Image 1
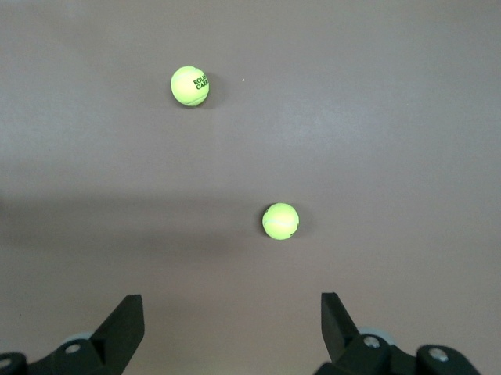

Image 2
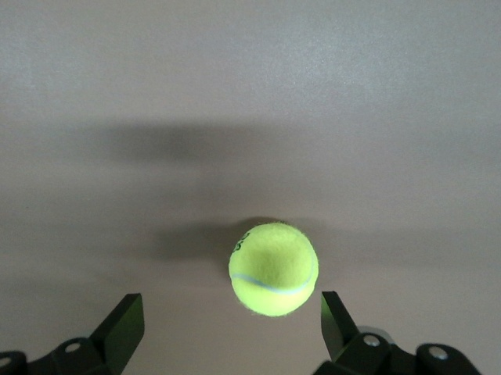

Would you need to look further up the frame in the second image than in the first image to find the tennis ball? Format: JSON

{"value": "no"}

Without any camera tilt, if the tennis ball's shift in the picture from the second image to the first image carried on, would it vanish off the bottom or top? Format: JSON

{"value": "top"}

